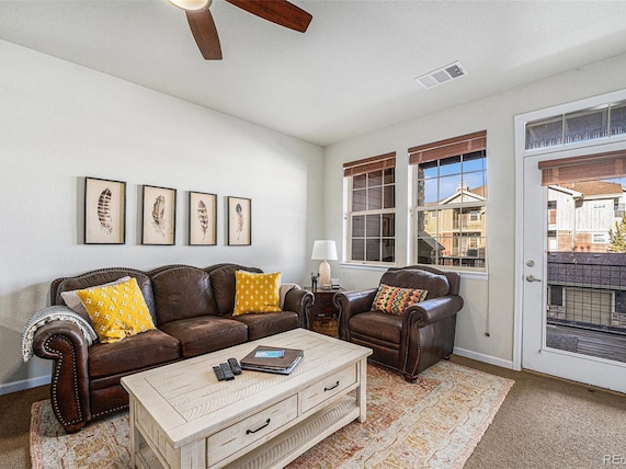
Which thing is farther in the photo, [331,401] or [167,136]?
[167,136]

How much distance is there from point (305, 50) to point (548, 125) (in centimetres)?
232

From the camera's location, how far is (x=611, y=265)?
2469 millimetres

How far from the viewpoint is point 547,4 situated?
193 centimetres

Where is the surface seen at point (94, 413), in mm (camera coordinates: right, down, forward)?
(-1416, 1167, 2082)

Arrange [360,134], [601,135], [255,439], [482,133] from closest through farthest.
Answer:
1. [255,439]
2. [601,135]
3. [482,133]
4. [360,134]

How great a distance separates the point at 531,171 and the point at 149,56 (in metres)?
3.54

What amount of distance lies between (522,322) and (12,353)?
173 inches

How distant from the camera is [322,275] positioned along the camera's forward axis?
4.11 meters

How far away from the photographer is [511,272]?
117 inches

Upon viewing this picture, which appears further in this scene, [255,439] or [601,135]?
[601,135]

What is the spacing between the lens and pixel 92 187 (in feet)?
9.45

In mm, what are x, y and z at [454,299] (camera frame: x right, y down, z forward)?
(1394, 642, 3019)

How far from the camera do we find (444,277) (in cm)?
318

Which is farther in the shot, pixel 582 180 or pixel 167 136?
pixel 167 136

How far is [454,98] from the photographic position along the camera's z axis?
323cm

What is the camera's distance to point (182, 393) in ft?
5.03

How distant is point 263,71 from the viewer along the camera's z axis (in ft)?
9.23

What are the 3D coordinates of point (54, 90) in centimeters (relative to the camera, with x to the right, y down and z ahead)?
(-219, -122, 272)

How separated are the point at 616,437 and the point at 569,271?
129 centimetres

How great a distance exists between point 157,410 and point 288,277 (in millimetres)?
3091

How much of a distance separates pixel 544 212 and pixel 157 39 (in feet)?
11.7

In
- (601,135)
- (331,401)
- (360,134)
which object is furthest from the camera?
(360,134)
